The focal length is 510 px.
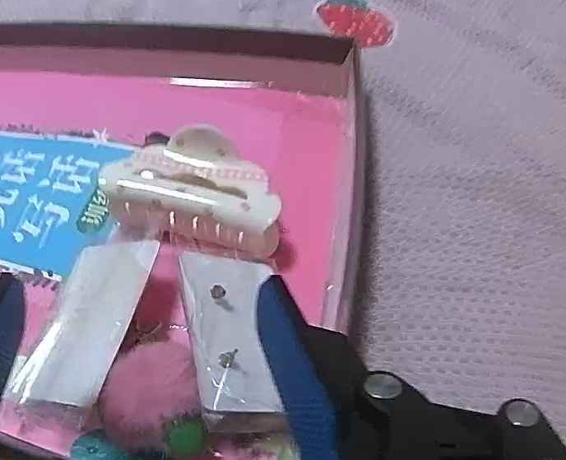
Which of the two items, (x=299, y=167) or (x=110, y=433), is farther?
(x=299, y=167)

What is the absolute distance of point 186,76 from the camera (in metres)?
0.282

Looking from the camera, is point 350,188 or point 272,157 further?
point 272,157

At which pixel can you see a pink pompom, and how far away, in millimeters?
(146, 394), 143 millimeters

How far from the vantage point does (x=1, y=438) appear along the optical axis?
4.88 inches

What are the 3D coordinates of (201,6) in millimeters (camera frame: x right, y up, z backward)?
(-53, 159, -333)

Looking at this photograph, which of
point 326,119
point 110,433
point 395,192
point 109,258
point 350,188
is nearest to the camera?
point 110,433

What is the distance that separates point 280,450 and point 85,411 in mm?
66

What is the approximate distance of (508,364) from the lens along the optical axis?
0.589ft

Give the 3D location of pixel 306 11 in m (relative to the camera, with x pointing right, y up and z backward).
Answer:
(0.022, 0.149, -0.330)

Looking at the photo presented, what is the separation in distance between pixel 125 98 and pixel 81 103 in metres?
0.027

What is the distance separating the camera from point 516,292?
0.649 ft

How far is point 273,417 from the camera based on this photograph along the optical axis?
15.0 cm

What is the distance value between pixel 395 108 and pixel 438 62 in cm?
5.8

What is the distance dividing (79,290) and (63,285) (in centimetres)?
1.1

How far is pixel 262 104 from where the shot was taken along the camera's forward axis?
272mm

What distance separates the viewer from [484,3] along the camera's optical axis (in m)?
0.351

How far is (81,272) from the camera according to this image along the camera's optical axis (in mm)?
180
